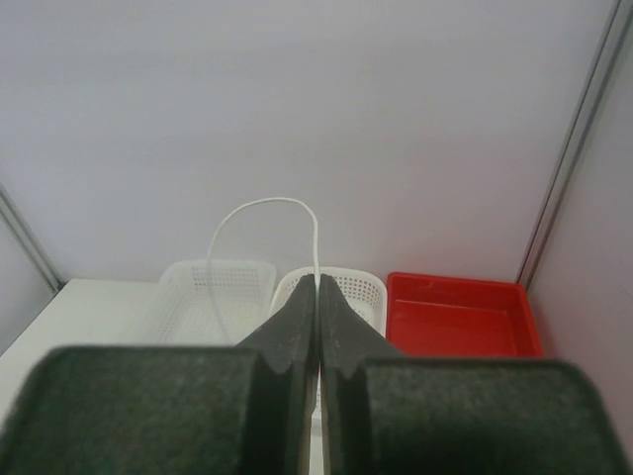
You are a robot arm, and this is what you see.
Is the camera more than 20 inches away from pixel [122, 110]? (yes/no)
Yes.
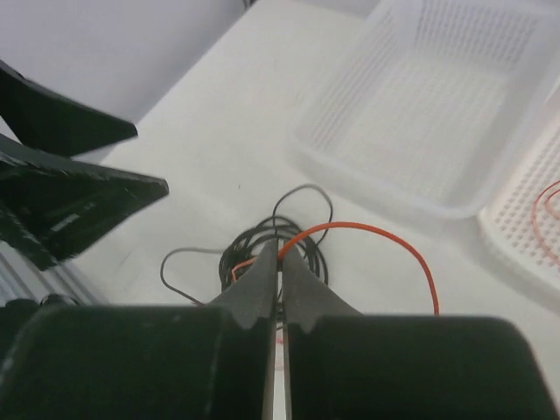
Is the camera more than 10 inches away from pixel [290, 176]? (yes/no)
Yes.
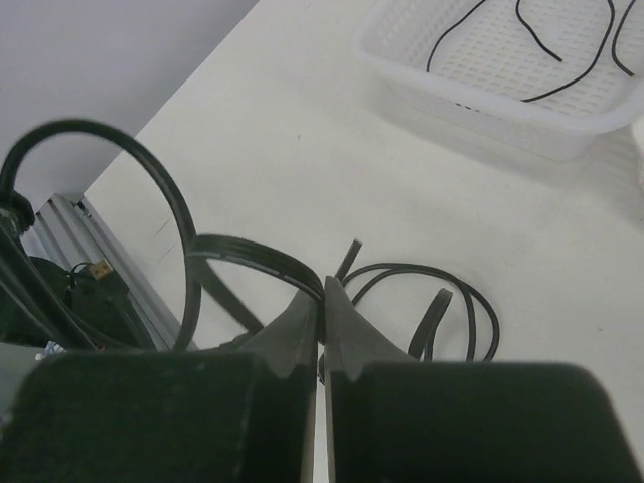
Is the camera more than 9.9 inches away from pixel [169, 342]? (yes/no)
Yes.
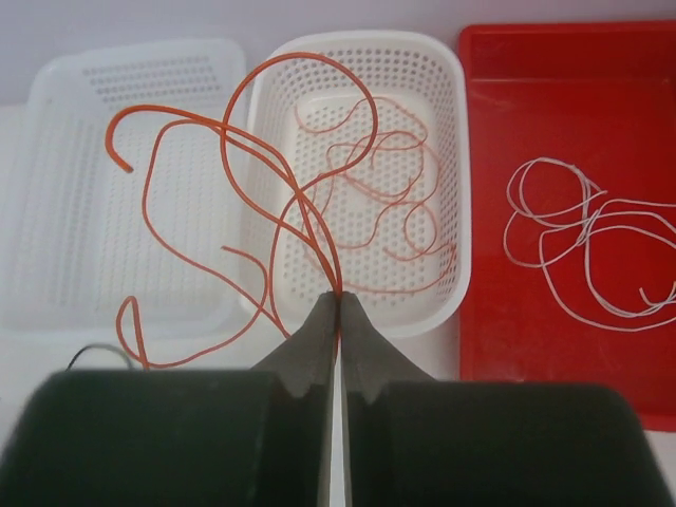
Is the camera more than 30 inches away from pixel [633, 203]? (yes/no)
No.
